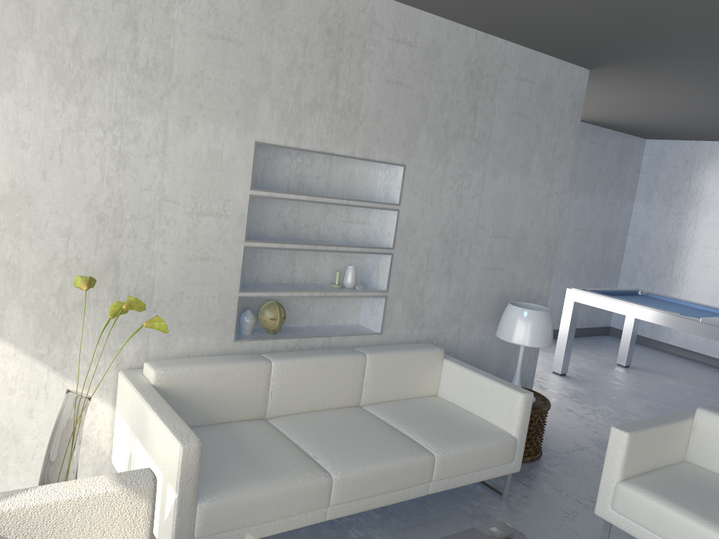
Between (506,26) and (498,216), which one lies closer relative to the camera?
(506,26)

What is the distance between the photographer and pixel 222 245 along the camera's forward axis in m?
2.96

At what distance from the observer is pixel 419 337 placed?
383 cm

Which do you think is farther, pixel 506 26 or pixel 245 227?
pixel 506 26

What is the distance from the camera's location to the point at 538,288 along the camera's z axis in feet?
14.5

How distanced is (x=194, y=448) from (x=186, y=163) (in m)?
1.28

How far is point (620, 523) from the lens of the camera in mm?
2822

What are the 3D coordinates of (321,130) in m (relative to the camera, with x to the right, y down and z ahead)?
(-0.19, -0.70, 3.15)

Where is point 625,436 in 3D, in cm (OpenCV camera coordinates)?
(120, 76, 282)

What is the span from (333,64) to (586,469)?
9.19 ft

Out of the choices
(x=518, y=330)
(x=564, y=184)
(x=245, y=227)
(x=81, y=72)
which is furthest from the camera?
(x=564, y=184)

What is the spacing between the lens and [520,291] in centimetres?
430

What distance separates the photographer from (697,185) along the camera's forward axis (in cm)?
717

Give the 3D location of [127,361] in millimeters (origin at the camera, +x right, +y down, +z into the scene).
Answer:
(-1046, 416, 2806)

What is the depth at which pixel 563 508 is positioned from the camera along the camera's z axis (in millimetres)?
3276

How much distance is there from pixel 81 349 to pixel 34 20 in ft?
4.35

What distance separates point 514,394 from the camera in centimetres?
323

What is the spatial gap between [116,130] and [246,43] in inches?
28.0

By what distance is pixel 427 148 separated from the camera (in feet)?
11.7

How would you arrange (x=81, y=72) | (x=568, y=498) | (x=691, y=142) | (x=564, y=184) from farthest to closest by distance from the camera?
1. (x=691, y=142)
2. (x=564, y=184)
3. (x=568, y=498)
4. (x=81, y=72)

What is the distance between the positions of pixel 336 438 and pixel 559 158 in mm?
2545

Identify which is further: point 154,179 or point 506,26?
point 506,26

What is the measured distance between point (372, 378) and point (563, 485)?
128cm
